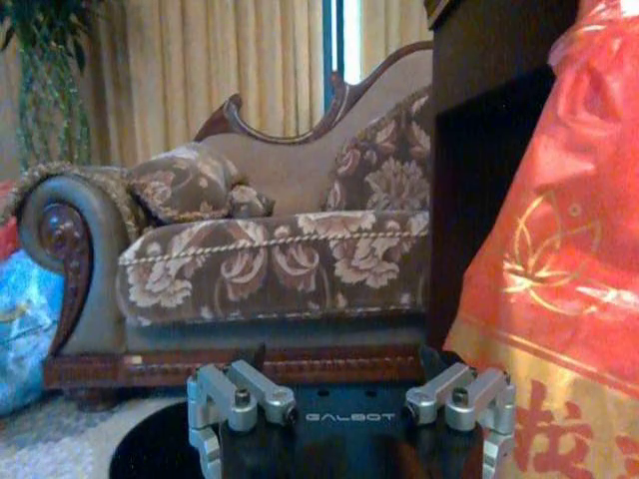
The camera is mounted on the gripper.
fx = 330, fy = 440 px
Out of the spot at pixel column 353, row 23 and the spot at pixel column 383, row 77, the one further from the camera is the spot at pixel column 353, row 23.
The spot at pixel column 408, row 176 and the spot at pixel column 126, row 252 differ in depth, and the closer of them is the spot at pixel column 126, row 252.
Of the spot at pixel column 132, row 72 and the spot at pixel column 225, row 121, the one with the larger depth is the spot at pixel column 132, row 72.
